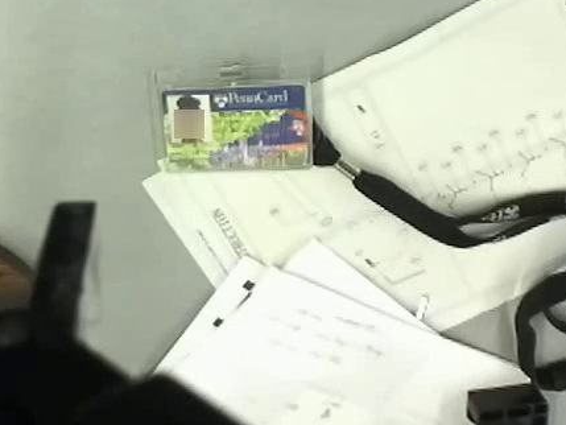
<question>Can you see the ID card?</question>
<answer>yes</answer>
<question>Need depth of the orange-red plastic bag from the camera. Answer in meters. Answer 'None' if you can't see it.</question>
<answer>None</answer>
